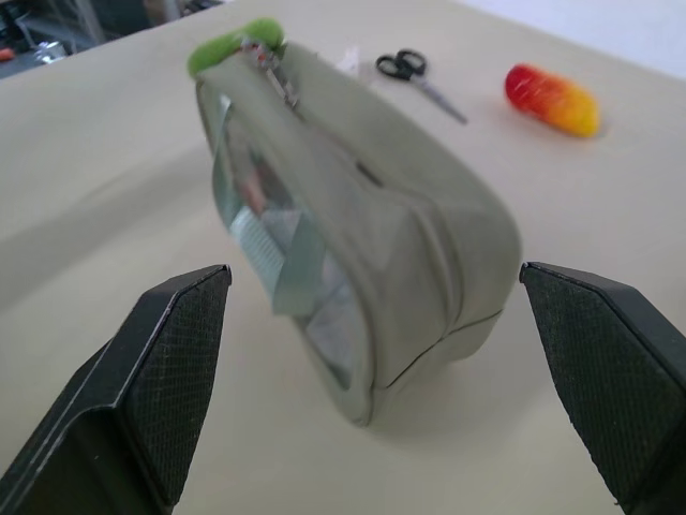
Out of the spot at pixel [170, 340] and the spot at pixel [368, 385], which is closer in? The spot at pixel [170, 340]
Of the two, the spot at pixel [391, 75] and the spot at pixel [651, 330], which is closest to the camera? The spot at pixel [651, 330]
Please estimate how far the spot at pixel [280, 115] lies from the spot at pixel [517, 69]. 37.2 cm
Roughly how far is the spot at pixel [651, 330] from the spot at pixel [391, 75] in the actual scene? 55.1 cm
